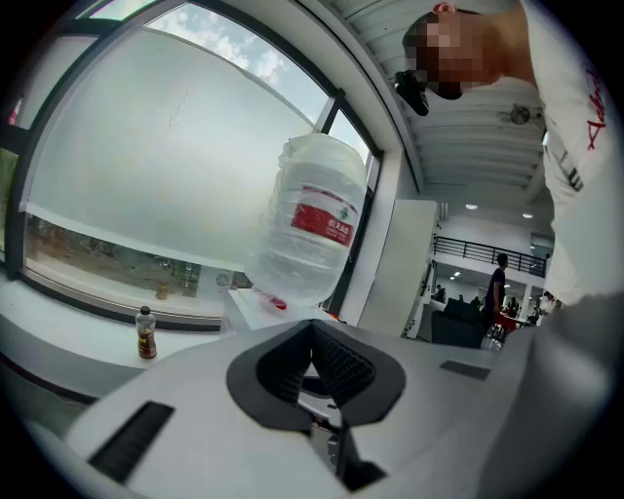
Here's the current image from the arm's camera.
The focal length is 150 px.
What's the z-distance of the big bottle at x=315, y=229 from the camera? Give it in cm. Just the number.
31.1

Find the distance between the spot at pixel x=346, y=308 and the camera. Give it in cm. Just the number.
145.7

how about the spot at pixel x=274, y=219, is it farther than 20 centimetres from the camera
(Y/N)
Y

